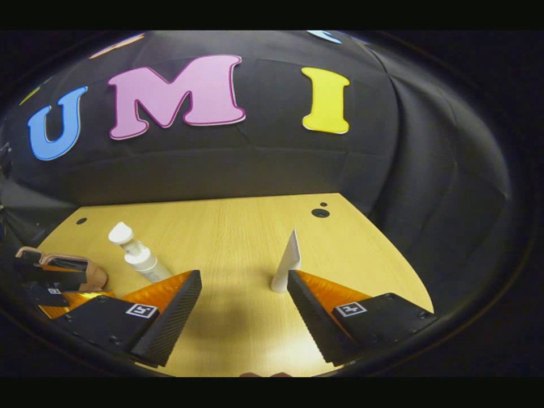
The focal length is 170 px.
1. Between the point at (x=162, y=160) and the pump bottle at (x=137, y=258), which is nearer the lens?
pump bottle at (x=137, y=258)
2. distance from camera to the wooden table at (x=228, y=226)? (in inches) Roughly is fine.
17
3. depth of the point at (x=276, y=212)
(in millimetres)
506
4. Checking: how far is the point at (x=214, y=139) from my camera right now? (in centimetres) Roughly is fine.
42
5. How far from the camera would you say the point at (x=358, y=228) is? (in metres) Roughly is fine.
0.46
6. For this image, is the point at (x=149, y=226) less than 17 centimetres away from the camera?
No
